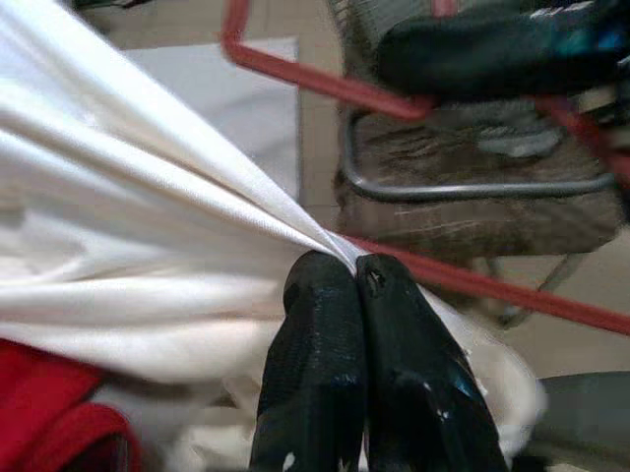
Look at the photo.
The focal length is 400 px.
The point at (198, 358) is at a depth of 11.8 centimeters.
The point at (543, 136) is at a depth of 66.1 centimeters.
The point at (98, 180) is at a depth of 9.9 centimeters.
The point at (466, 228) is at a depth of 60.6 centimeters.
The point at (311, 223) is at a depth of 9.2 centimeters.
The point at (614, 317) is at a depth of 13.0 centimeters.
